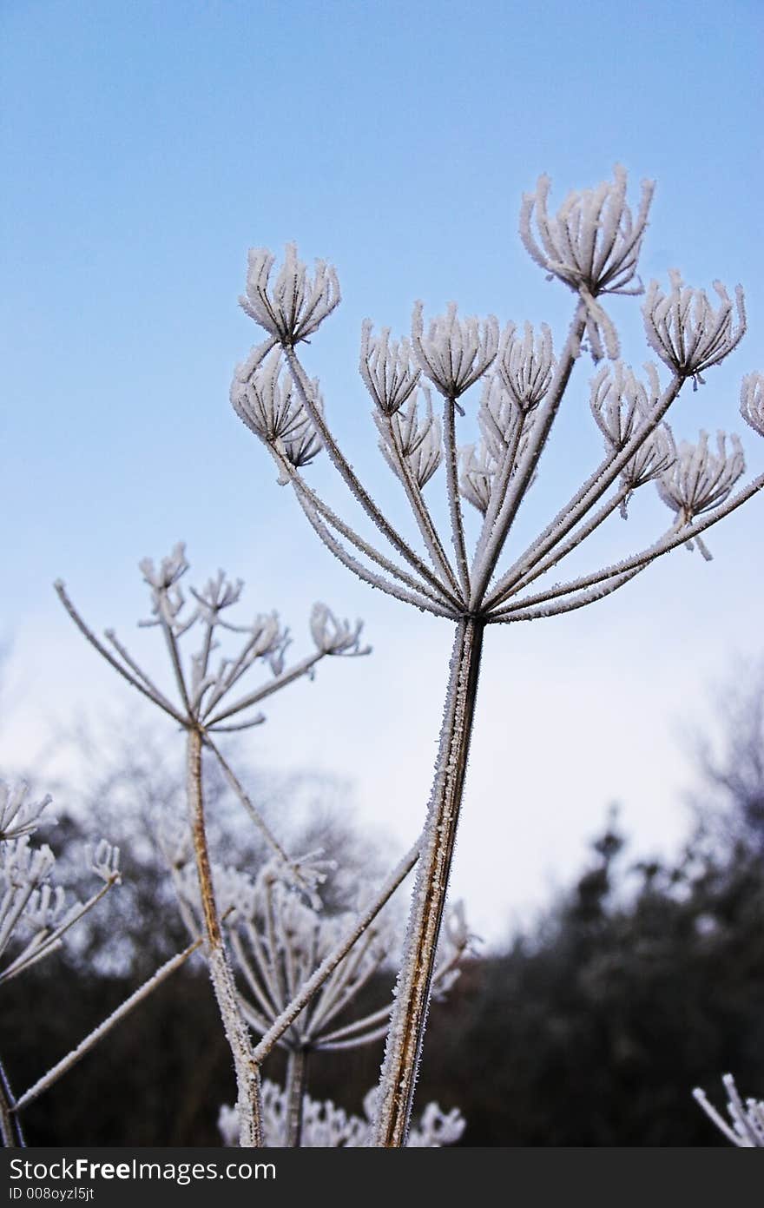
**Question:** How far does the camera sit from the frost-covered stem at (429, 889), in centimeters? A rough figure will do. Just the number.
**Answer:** 40

